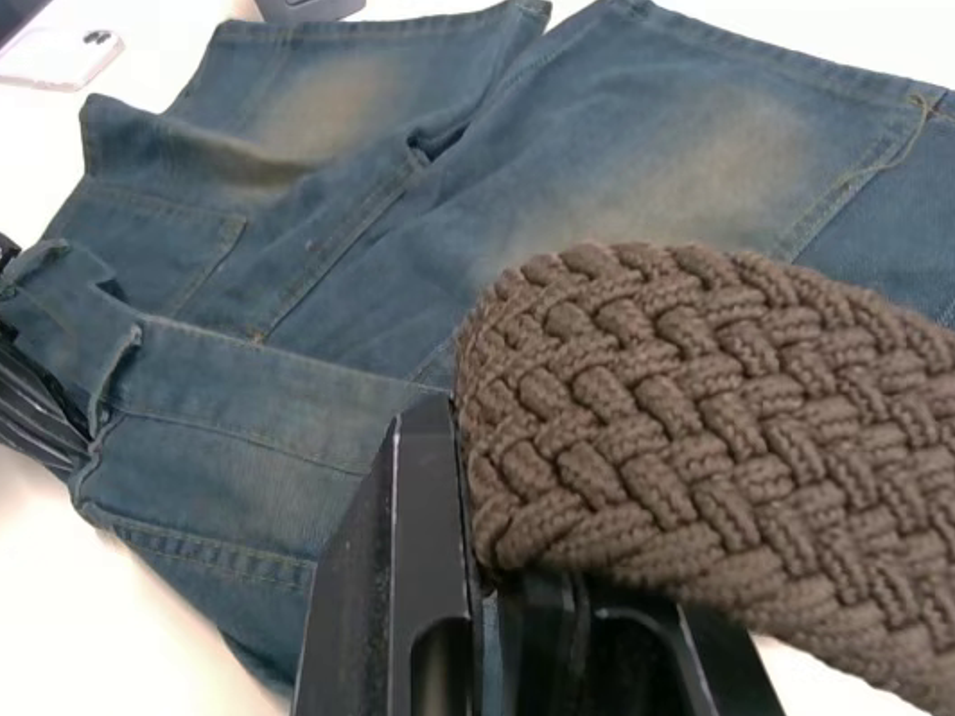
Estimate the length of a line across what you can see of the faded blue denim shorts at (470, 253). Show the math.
Real span ≈ 41.3 cm
Opposite edges: (94, 432), (858, 70)
Span in the image = sqrt((858 - 94)^2 + (432 - 70)^2) = 845 px
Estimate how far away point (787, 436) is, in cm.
6.3
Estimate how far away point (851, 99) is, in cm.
33.9
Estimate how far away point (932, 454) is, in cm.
6.3
